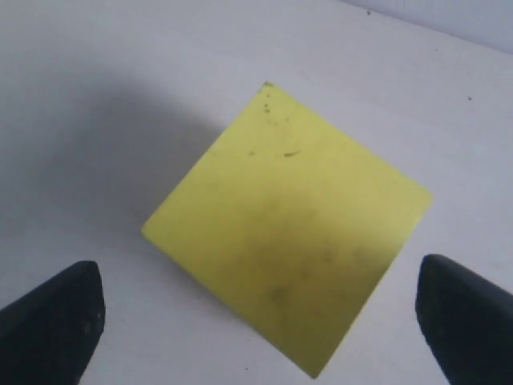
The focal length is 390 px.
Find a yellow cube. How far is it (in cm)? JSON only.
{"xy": [288, 220], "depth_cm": 10.7}
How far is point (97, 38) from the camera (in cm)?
18.9
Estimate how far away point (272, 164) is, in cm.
11.2
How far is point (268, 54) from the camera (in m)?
0.189
